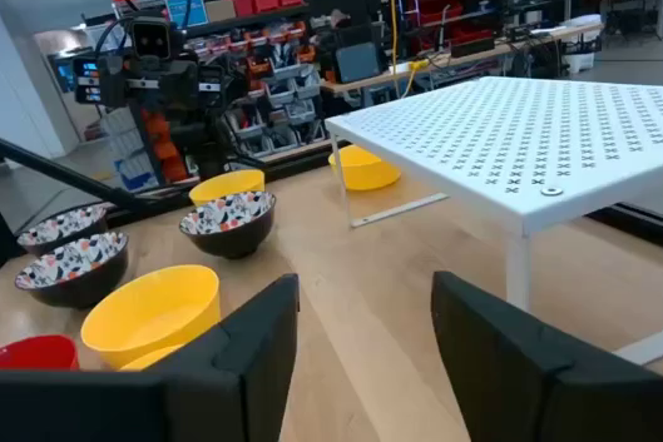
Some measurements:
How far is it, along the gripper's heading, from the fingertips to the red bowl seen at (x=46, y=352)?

165 millimeters

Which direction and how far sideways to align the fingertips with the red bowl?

230 millimeters left

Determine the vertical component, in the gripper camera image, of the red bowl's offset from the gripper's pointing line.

155 millimeters down

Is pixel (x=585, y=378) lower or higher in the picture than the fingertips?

lower

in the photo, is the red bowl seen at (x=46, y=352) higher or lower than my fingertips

lower

